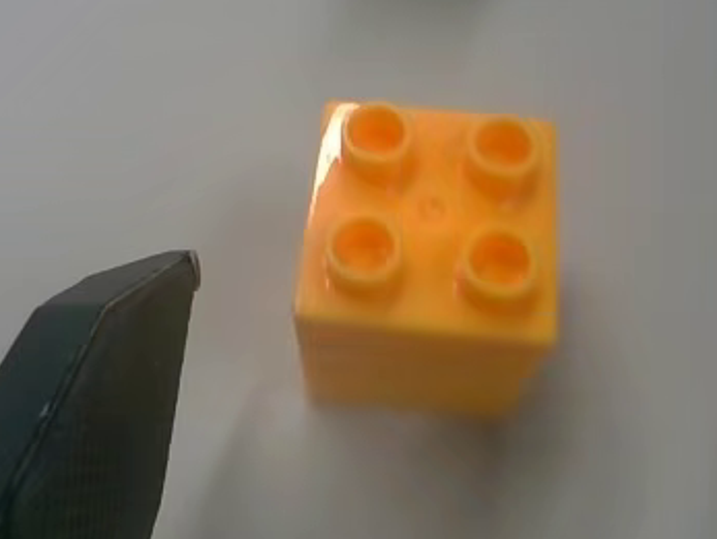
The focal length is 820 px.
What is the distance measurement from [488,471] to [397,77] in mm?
70

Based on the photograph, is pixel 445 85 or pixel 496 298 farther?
pixel 445 85

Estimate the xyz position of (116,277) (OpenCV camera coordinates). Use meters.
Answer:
(-0.027, 0.001, 0.093)

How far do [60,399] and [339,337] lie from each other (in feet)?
0.121

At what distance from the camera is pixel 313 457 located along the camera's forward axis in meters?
0.115

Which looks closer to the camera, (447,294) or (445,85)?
(447,294)

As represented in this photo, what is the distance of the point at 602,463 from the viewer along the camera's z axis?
0.112 metres

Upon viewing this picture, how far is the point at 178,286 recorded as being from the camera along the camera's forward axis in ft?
0.320

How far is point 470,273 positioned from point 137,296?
3.5 centimetres

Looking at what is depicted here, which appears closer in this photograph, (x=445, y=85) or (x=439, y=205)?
(x=439, y=205)

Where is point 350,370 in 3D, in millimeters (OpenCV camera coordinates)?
(-1, 13, 105)

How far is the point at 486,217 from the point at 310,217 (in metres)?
0.021

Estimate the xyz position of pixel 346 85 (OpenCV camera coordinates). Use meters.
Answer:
(-0.002, -0.033, 0.144)

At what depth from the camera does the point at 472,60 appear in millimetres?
145

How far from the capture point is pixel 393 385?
0.108 metres

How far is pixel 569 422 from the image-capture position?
0.378 feet

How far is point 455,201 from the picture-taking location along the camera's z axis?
0.321ft

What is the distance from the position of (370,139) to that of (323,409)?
41 millimetres

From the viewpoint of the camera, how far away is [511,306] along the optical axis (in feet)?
0.293

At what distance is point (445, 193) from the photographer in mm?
98
